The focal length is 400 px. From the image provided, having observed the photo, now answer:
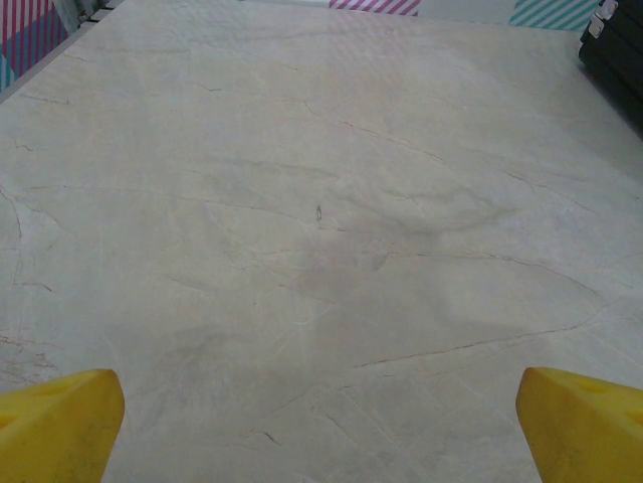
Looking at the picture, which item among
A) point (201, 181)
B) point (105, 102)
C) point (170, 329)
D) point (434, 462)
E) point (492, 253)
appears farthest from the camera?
point (105, 102)

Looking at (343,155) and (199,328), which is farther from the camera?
(343,155)

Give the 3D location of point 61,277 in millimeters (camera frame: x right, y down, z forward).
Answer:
(-114, 15, 175)

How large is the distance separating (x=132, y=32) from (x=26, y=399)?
342mm

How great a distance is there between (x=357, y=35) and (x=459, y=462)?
0.32m

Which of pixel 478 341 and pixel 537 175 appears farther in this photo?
pixel 537 175

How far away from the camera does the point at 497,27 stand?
1.145ft

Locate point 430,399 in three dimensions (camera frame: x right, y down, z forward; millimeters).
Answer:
(43, 58, 146)

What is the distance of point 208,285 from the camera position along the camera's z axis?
17.5cm

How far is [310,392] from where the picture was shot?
0.15 meters

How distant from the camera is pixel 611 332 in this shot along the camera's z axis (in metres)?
0.17

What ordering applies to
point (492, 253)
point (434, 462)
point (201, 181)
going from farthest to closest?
point (201, 181) > point (492, 253) > point (434, 462)

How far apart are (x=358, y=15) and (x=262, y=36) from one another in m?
0.10

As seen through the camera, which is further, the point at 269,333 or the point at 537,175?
the point at 537,175

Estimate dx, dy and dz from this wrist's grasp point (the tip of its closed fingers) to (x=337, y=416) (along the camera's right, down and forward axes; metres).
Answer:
(0.007, 0.027, 0.049)

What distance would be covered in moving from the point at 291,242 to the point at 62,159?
0.481 ft

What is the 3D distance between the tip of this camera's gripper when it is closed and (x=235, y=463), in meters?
0.06

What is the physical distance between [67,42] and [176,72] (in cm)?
13.0

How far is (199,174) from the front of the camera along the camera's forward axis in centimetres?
22.0

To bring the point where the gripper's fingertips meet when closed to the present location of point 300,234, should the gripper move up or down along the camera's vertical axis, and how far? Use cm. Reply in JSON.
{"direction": "up", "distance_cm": 3.9}

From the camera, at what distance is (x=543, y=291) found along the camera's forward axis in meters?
0.18

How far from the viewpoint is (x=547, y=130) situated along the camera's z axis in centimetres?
25.5

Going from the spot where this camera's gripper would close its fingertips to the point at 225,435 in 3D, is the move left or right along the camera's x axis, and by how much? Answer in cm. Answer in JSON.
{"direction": "left", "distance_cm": 3.2}

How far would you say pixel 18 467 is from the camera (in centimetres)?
6.3

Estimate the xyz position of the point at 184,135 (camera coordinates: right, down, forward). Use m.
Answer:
(-0.081, -0.066, 0.242)

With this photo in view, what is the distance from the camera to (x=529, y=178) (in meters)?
0.22

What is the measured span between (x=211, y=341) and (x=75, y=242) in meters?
0.09
